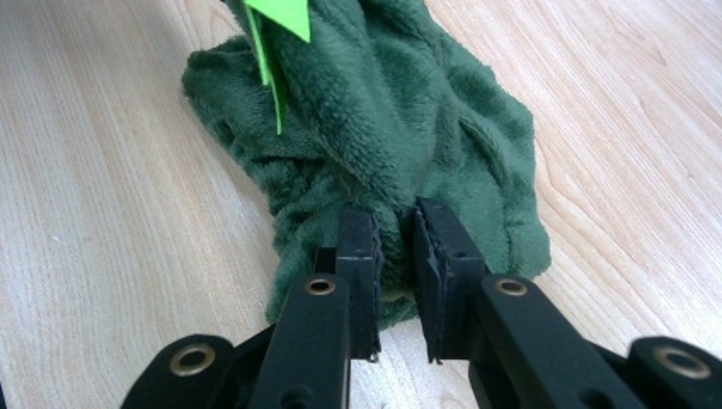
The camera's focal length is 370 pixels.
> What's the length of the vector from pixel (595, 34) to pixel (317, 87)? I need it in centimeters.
Straight line: 27 centimeters.
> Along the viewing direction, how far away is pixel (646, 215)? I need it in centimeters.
Pixel (646, 215) sits about 21 centimeters away.
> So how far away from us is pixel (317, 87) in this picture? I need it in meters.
The camera is 0.09 meters from pixel (317, 87).
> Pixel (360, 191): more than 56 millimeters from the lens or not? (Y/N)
Y
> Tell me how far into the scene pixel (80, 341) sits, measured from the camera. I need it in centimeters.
Close to 13 centimeters.
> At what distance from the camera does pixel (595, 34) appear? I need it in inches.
I'd estimate 11 inches.
